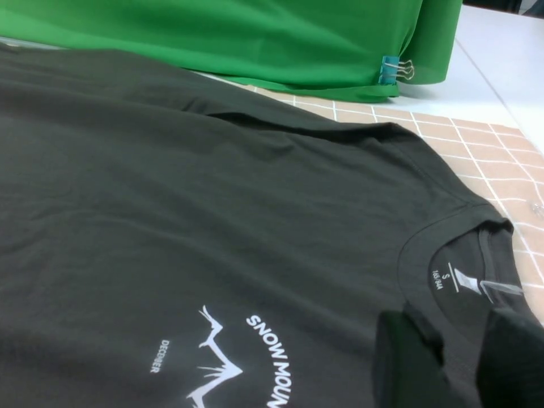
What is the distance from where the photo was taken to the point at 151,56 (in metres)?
0.643

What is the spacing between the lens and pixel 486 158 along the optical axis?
572 mm

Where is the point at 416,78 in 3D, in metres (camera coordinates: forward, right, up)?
(0.698, 0.193, 0.168)

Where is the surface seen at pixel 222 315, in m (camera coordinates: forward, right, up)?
(0.314, -0.030, -0.069)

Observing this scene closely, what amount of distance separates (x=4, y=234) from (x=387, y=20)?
1.627 feet

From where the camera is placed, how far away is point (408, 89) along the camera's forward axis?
74.7 cm

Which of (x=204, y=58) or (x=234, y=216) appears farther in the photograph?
(x=204, y=58)

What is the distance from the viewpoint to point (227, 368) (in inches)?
11.09

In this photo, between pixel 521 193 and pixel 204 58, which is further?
pixel 204 58

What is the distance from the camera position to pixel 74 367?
0.876 feet

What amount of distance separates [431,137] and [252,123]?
0.213 metres

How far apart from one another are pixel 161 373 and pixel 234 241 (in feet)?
0.413

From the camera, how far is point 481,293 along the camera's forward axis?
13.68 inches

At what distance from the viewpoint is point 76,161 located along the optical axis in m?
0.432

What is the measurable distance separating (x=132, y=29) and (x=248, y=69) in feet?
0.489

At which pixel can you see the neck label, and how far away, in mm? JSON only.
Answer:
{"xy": [453, 280], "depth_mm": 361}

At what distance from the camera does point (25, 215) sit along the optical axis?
0.364m

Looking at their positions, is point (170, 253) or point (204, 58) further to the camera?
point (204, 58)
